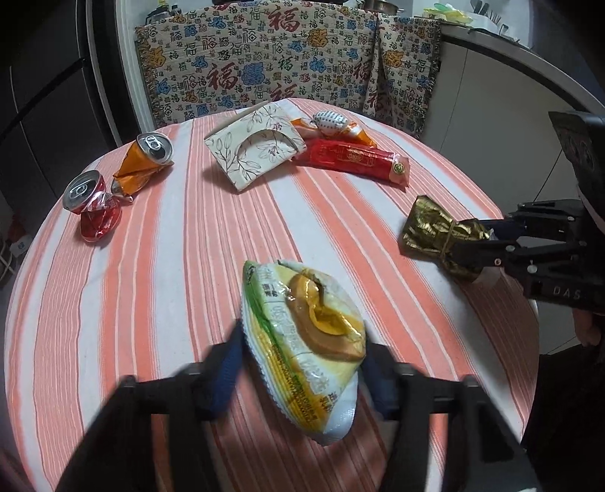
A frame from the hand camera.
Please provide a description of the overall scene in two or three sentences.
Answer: A table covered with a striped orange-pink and white cloth holds crushed cans, assorted snack wrappers and a white piece with a branch pattern. A black gripper reaches in from the bottom of the view, while another black gripper on the right is at a gold foil item. A patterned fabric bearing Chinese characters hangs in the background, with pale cabinets to the right.
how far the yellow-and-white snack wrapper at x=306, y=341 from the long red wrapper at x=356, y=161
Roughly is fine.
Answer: about 198 millimetres
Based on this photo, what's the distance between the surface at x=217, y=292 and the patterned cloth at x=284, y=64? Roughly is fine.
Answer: about 945 millimetres
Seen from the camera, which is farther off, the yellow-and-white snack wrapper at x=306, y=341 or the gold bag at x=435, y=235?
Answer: the gold bag
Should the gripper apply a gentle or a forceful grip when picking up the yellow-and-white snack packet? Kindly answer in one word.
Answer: Gentle
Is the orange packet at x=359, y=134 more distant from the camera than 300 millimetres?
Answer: no
